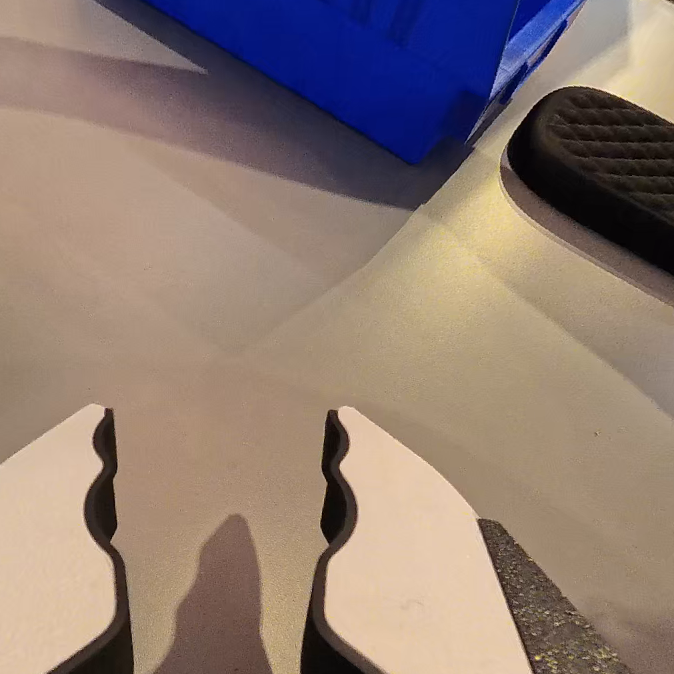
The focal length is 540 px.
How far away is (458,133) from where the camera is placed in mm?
334

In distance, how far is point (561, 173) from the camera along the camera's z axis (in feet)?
1.224

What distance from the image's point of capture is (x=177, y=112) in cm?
31.9

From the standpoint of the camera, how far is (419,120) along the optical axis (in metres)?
0.339

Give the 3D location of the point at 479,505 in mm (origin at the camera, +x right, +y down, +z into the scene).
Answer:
(55, 71, 226)

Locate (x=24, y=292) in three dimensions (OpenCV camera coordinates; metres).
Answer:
(-0.132, -0.018, 0.211)

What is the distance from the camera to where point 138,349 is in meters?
0.214

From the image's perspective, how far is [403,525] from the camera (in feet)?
0.295

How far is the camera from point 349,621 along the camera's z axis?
6.9 centimetres

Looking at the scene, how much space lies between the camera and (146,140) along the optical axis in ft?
0.968

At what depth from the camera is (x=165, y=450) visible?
190 millimetres

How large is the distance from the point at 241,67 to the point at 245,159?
0.282 feet

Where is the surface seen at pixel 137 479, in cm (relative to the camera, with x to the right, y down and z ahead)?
(-7.3, 5.2, 17.9)
